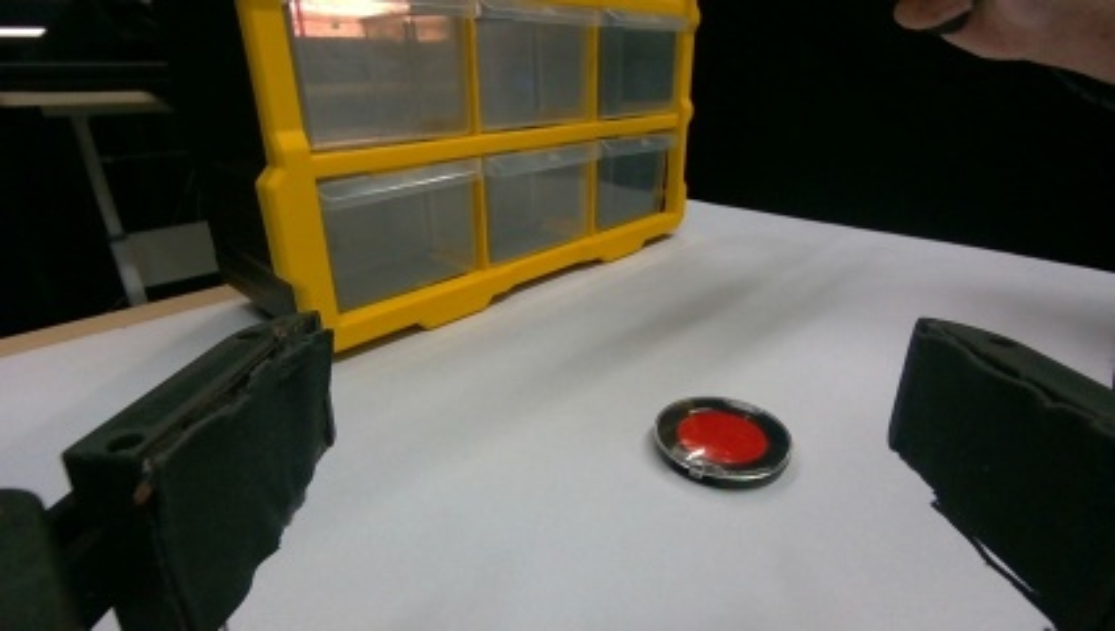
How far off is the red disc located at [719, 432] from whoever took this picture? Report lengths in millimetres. Roughly 263 millimetres.
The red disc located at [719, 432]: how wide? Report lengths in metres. Roughly 0.039 metres.
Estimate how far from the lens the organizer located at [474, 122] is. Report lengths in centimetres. Roughly 37.8 centimetres.
